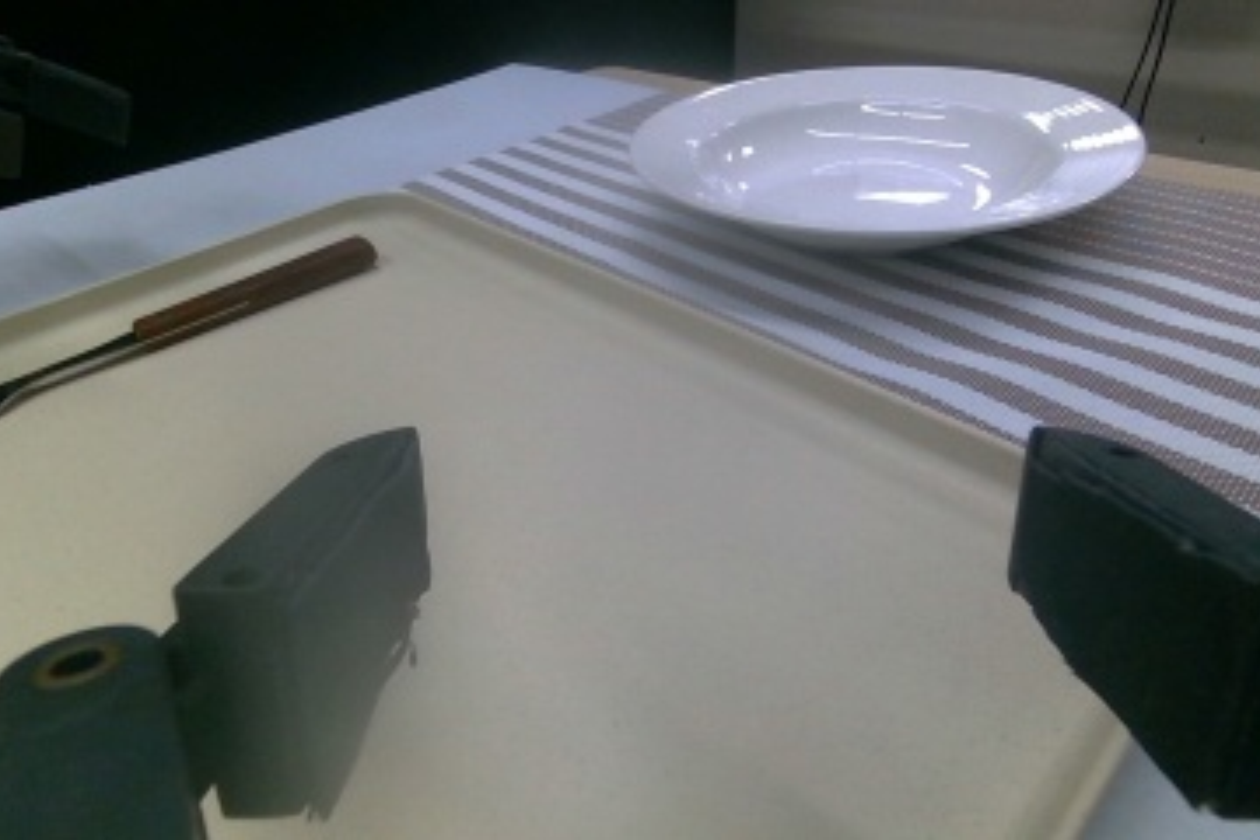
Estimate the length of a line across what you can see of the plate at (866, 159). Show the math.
True span: about 19.7 cm
Edge pixels: (635, 159), (1142, 159)
Apparent span = 1142 - 635 = 507 px
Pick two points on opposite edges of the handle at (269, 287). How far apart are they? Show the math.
True span: about 9.5 cm
Edge pixels: (139, 337), (371, 248)
Apparent span = sqrt((371 - 139)^2 + (337 - 248)^2) = 248 px
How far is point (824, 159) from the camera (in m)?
0.385
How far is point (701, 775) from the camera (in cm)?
14.3
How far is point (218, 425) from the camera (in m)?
0.251
